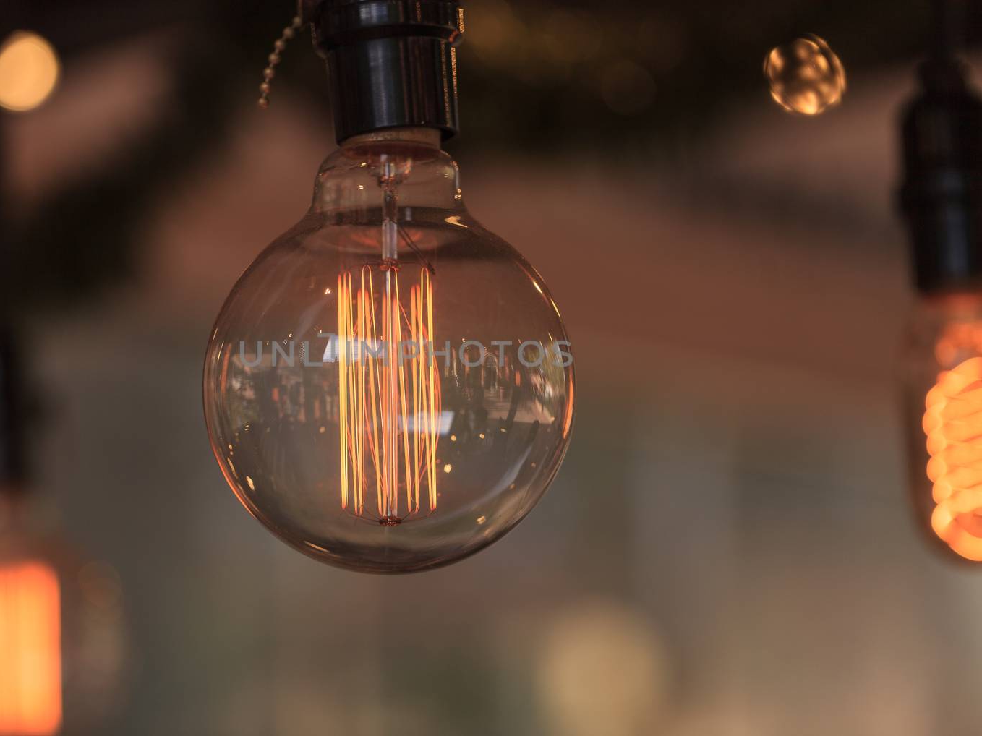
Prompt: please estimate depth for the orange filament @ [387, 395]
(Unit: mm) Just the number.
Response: 479

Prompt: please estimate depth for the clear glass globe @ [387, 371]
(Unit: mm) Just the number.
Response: 478

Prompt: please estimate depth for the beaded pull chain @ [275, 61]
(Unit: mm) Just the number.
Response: 513

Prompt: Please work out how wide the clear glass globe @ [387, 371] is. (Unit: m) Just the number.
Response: 0.088

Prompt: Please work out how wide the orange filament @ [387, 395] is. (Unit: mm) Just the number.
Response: 24

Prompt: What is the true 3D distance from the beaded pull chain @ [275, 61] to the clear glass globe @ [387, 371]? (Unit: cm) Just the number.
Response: 9.1

